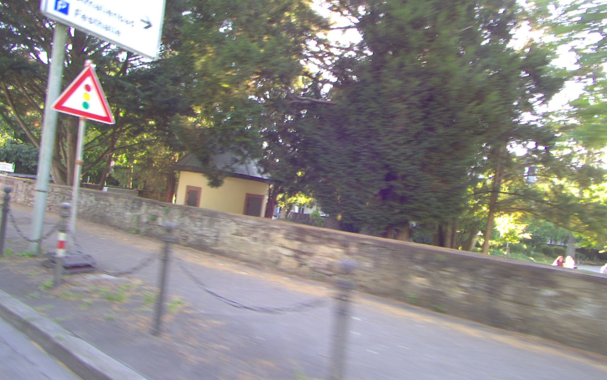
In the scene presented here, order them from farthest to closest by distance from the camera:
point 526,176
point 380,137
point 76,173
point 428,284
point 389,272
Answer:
point 526,176 → point 76,173 → point 380,137 → point 389,272 → point 428,284

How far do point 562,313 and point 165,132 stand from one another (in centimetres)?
1447

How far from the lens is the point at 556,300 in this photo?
4240 mm

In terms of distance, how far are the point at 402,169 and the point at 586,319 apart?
14.9 feet

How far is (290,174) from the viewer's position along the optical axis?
9916 millimetres

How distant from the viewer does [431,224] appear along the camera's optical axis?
986 centimetres

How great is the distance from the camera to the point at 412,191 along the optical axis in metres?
8.60

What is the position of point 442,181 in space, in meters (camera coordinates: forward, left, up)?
(8.89, -3.50, 0.20)

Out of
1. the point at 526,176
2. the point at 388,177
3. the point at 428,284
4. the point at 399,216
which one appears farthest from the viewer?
the point at 526,176

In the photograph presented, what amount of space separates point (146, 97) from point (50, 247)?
6500mm

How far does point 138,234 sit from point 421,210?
7083 millimetres

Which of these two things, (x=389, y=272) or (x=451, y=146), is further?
(x=451, y=146)

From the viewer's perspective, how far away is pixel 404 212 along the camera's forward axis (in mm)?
8682

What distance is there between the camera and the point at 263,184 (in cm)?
1581

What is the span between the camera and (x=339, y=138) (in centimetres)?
948

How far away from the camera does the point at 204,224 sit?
26.1 ft

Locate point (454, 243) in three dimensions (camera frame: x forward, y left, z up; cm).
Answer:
(1584, -685, -233)

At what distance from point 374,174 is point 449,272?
3720 millimetres

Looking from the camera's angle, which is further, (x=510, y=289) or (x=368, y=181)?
(x=368, y=181)

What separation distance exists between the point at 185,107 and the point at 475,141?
9.14 meters

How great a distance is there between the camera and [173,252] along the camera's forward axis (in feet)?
24.8

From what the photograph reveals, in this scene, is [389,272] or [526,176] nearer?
[389,272]

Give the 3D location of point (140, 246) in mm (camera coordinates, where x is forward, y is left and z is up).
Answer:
(7738, 3453, -1168)
